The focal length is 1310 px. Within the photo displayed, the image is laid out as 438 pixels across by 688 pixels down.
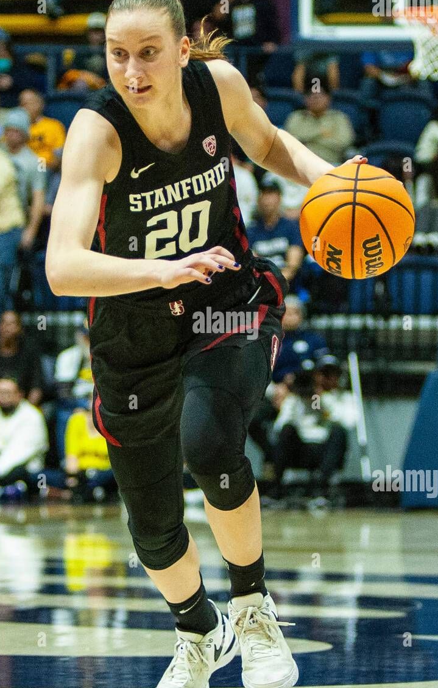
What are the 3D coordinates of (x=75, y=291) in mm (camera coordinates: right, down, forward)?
(-389, -141, 3534)

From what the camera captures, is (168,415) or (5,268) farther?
(5,268)

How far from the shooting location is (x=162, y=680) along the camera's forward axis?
13.6 feet

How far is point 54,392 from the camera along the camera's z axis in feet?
39.2

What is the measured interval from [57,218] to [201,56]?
36.5 inches

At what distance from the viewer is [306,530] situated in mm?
9489

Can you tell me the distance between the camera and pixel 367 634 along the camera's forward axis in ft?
17.6

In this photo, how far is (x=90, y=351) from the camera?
4.08 m

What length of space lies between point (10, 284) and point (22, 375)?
46.1 inches

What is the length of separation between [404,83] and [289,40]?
5.30 feet

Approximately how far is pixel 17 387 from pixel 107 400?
24.8 ft

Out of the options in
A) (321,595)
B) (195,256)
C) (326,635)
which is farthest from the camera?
(321,595)

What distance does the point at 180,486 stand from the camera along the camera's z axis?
4115 millimetres

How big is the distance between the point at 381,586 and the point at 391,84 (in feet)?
27.6

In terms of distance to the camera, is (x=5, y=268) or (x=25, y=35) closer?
(x=5, y=268)

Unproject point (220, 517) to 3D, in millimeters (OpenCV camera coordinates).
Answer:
(4, 533, 4009)

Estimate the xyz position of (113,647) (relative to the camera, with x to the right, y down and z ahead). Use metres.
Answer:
(-0.41, 1.19, 5.10)

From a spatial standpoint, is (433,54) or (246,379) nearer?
(246,379)

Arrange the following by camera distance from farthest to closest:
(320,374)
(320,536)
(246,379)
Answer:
(320,374) → (320,536) → (246,379)

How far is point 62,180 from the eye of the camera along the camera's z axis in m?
3.76

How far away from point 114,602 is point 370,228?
293 cm

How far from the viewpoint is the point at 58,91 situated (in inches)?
577

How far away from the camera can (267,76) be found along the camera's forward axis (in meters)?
15.0
